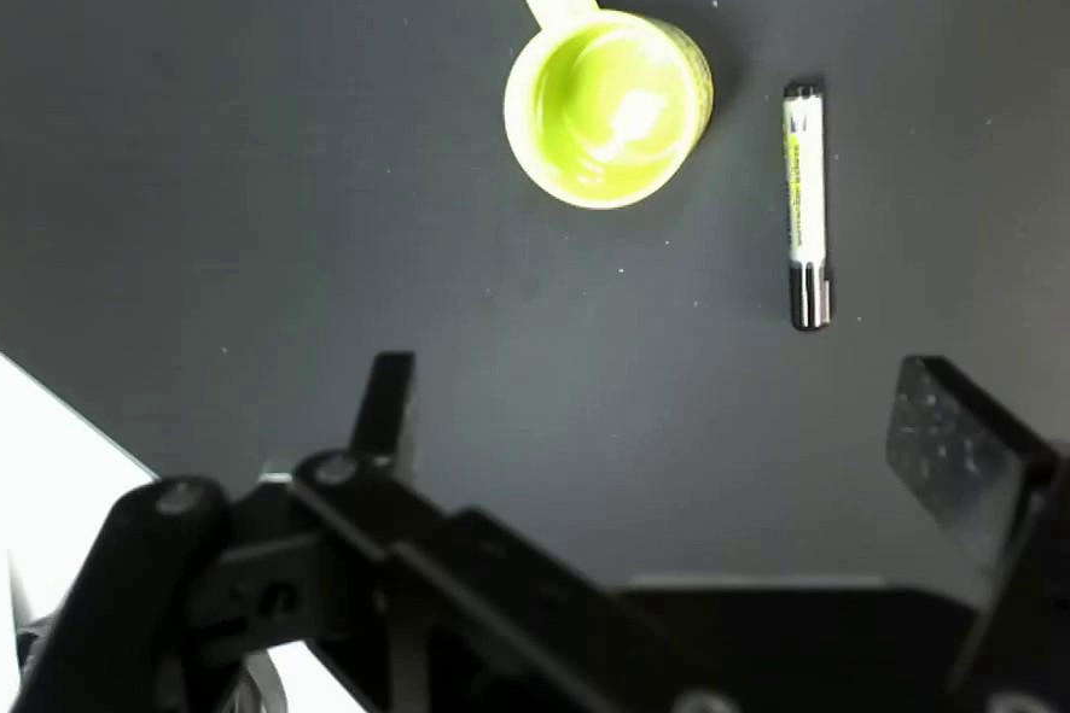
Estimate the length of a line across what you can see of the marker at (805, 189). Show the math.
Physical span ≈ 13.0 cm
Edges: (802, 80), (811, 331)
Span in the image = √((811 − 802)² + (331 − 80)²) = 251 px
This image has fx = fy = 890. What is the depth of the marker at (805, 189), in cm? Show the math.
Depth = focal length × physical span ÷ span in the image = 890 × 13.0 ÷ 251 = 46.1 cm
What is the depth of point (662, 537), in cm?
54.8
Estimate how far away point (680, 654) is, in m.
0.07
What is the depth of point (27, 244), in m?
0.64
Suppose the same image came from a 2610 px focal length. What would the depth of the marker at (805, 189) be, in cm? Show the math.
Depth = focal length × physical span ÷ span in the image = 2610 × 13.0 ÷ 251 = 135.2 cm
